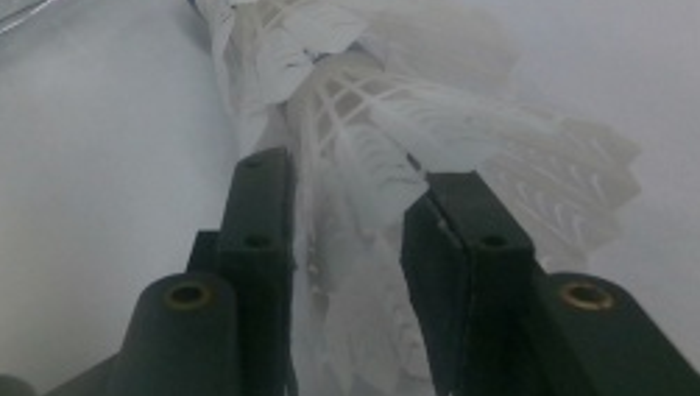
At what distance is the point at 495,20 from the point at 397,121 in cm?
10.2

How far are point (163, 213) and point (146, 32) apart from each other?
0.068 meters

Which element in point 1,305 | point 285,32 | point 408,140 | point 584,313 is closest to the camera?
point 584,313

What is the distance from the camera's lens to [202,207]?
152 mm

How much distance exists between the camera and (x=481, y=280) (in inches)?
2.96

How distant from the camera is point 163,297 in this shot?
6.8 cm

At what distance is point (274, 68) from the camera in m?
0.112

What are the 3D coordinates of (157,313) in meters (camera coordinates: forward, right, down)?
(0.066, -0.021, 0.013)

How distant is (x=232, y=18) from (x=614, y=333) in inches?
4.07

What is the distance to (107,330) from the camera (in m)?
0.136

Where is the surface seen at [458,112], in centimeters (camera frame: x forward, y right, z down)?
(10.3, 1.8, -1.4)

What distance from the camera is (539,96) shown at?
0.169 metres

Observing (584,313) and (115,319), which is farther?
(115,319)

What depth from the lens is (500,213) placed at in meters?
0.083

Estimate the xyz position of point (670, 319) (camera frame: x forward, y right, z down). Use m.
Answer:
(0.136, 0.068, 0.025)

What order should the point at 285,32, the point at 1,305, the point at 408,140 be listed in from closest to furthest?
the point at 408,140
the point at 285,32
the point at 1,305

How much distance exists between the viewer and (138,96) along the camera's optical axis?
172 millimetres

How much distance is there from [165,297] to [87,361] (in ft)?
0.254

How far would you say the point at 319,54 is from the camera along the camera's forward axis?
0.110 meters

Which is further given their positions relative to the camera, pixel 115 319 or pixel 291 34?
pixel 115 319

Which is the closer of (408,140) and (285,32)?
(408,140)

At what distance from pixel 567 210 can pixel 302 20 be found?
0.066 metres
